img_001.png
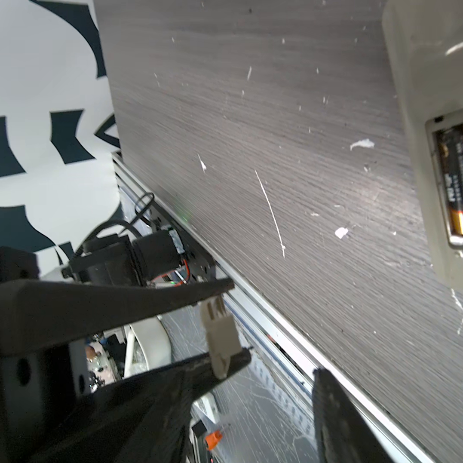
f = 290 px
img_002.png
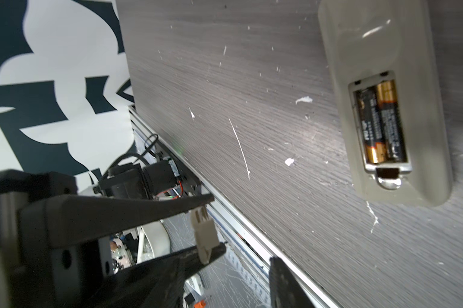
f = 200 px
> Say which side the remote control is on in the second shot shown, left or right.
Right.
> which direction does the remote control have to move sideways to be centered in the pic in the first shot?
Left.
